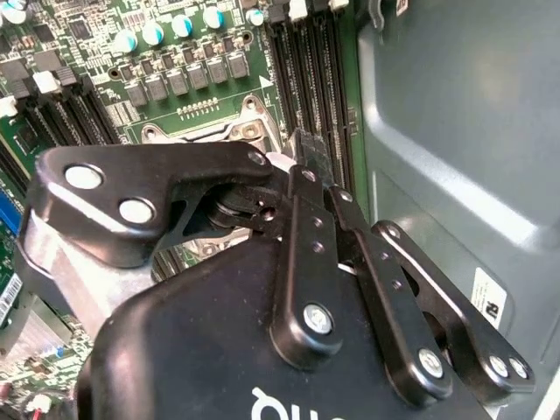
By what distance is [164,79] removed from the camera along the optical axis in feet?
0.569

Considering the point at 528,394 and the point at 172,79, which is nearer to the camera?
the point at 528,394

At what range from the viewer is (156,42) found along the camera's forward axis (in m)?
0.157

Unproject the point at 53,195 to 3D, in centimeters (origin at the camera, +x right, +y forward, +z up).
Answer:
(-4.3, 6.7, 0.3)

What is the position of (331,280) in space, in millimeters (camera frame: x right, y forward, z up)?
(12, 81, -17)

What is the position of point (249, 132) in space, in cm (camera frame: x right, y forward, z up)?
(-1.6, 19.4, 4.2)

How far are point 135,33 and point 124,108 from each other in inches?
1.43

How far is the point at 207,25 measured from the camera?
16.6 cm

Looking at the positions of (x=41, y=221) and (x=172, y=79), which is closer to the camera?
(x=41, y=221)

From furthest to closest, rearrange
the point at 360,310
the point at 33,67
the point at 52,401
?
the point at 52,401, the point at 33,67, the point at 360,310

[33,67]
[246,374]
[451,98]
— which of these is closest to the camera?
[246,374]

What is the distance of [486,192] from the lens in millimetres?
133

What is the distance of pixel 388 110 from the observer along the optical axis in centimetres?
19.1

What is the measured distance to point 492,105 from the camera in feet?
0.385

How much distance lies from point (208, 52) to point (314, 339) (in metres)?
0.153

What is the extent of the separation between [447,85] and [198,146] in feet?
0.334

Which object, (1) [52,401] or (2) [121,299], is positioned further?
(1) [52,401]

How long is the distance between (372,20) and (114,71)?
130 millimetres

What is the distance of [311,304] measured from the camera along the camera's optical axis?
0.071 meters

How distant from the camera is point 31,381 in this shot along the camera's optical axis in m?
0.264

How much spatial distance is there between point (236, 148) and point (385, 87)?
0.361ft

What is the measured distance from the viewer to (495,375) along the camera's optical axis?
0.086 metres

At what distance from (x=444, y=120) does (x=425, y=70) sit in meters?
0.023
